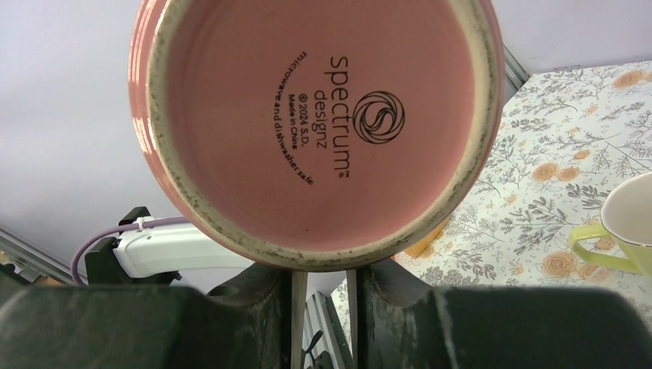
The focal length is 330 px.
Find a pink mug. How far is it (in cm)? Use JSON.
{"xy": [315, 105], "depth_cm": 8.1}
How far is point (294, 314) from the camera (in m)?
0.10
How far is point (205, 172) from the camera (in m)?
0.08
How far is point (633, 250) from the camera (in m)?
0.27
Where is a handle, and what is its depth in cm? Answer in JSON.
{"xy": [587, 232], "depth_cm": 31.5}
